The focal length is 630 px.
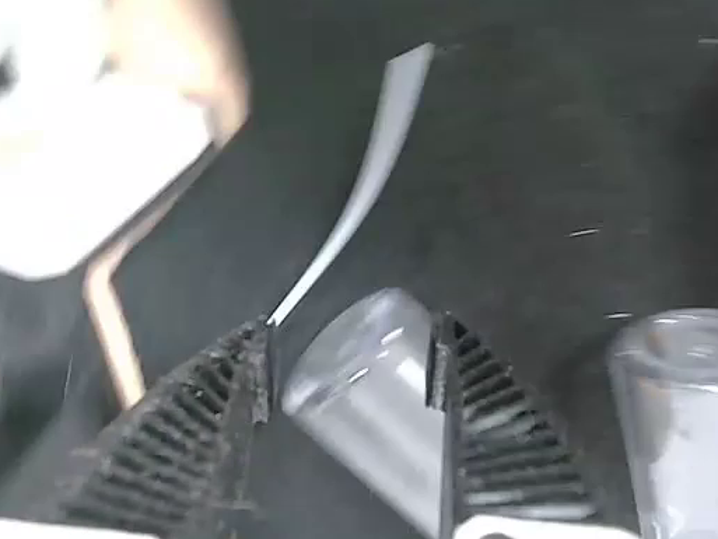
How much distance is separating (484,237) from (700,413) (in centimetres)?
7.0

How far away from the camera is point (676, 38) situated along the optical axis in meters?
0.172

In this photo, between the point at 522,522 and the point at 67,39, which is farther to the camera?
the point at 67,39

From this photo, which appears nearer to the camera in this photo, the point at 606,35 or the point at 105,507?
the point at 105,507

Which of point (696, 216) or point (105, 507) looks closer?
point (105, 507)

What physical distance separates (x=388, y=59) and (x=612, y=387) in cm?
12.0

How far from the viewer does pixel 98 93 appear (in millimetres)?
160

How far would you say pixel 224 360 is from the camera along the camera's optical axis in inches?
4.55

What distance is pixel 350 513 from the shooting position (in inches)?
8.38

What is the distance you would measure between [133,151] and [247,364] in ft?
0.262

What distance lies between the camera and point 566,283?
0.627ft

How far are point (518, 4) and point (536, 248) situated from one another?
0.067 m

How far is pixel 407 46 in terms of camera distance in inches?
6.68

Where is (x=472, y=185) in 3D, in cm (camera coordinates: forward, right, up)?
(18.1, 3.2, 2.4)

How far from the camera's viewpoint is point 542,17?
169mm

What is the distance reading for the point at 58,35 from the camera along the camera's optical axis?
0.155 meters

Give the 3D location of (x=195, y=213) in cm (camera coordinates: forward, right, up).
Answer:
(18.1, -4.8, 1.6)
